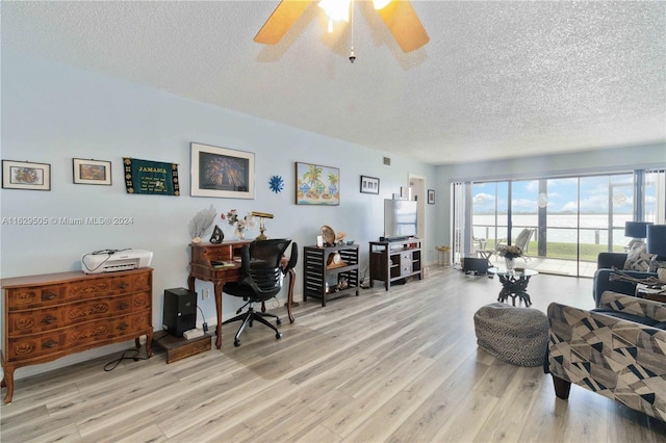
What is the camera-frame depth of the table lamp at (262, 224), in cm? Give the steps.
Edges: (262, 211), (262, 239)
Actual span parallel to the image plane ≈ 32.8 cm
Span in pixels = 239 - 211 = 28 px
Focal length ≈ 300 px
Depth = focal length × actual span / span in pixels = 300 × 32.8 / 28 = 351.4 cm
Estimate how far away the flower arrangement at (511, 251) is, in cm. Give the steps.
Edges: (498, 251), (522, 252)
Actual span parallel to the image plane ≈ 32.5 cm
Span in pixels = √((522 - 498)² + (252 - 251)²) = 24 px
Depth = focal length × actual span / span in pixels = 300 × 32.5 / 24 = 406.2 cm
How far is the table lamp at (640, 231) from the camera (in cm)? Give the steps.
Edges: (625, 222), (653, 223)
Actual span parallel to the image plane ≈ 38.9 cm
Span in pixels = √((653 - 625)² + (223 - 222)²) = 28 px
Depth = focal length × actual span / span in pixels = 300 × 38.9 / 28 = 416.8 cm
